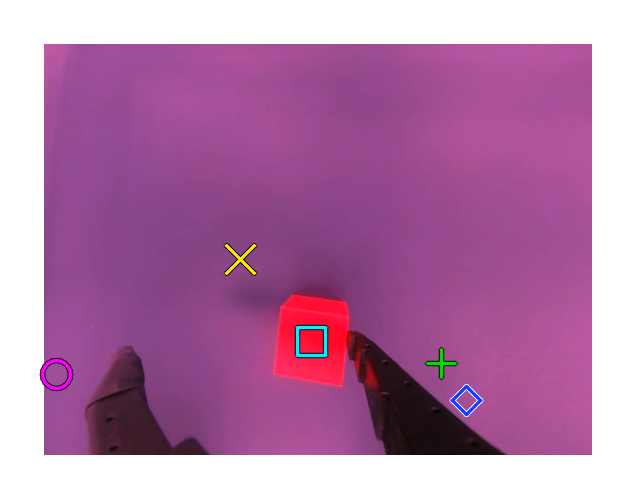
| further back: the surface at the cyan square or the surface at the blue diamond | the surface at the blue diamond |
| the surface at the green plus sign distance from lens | 0.152 m |
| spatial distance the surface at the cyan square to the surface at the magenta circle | 0.173 m |
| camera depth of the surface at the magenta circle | 0.143 m |
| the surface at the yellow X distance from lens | 0.147 m |
